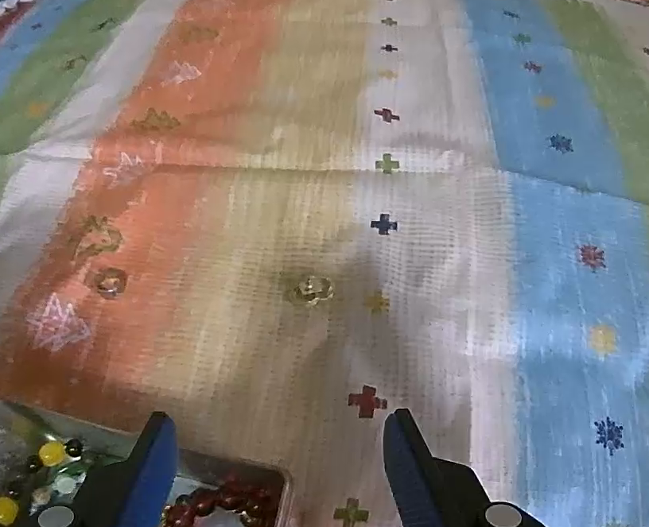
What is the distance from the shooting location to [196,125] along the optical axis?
1.237 ft

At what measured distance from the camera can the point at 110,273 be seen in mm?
295

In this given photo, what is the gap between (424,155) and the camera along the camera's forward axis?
343 millimetres

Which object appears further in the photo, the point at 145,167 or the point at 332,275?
the point at 145,167

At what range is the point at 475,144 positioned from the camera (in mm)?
353

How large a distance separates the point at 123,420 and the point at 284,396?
9.0 centimetres

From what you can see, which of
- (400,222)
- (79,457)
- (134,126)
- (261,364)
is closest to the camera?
(79,457)

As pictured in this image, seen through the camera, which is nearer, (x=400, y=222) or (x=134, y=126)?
(x=400, y=222)

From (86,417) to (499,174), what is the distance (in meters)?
0.31

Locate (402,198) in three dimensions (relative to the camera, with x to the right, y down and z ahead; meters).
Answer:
(0.052, -0.043, 0.320)

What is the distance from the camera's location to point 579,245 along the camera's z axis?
0.973ft

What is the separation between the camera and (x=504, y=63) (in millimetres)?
426

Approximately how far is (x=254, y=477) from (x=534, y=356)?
17.1 centimetres

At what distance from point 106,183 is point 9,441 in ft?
0.71

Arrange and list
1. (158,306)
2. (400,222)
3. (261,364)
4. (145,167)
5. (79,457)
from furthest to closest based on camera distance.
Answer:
(145,167) → (400,222) → (158,306) → (261,364) → (79,457)

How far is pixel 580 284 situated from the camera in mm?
280

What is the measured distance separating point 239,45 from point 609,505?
480 millimetres

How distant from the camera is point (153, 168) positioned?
0.35 m

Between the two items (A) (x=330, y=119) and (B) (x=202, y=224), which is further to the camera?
(A) (x=330, y=119)

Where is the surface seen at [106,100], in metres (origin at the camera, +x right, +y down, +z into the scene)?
(-0.200, -0.157, 0.408)

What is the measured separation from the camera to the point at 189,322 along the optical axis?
27.5cm

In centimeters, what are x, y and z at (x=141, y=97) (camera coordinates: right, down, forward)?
(-16.4, -15.5, 40.7)

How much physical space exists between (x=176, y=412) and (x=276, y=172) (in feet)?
0.58
